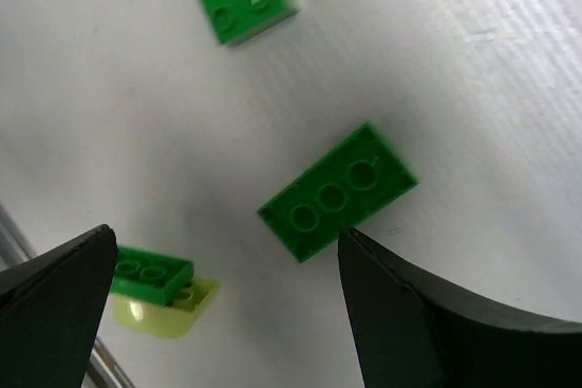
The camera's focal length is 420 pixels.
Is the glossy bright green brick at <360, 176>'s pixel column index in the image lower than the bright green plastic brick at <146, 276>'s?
No
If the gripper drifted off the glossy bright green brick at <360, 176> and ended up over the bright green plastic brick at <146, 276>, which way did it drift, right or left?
Left
